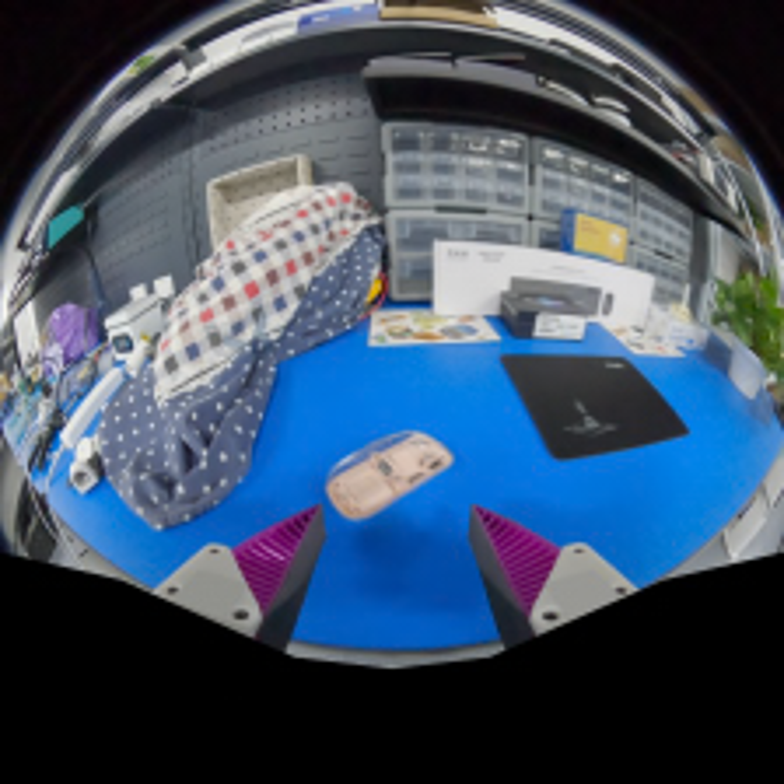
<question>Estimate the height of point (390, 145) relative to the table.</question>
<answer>Around 0.342 m.</answer>
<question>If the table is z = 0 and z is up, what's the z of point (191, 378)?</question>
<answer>Around 0.048 m.</answer>
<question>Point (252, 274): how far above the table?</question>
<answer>Around 0.143 m.</answer>
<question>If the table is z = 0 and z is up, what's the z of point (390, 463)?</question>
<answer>Around 0.020 m.</answer>
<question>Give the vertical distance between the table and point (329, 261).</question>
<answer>Around 0.128 m.</answer>
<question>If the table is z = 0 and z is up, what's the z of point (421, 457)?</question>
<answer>Around 0.017 m.</answer>
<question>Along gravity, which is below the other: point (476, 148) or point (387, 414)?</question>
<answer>Point (387, 414).</answer>
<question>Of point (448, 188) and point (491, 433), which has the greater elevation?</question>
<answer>Point (448, 188).</answer>
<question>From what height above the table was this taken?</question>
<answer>Around 0.213 m.</answer>
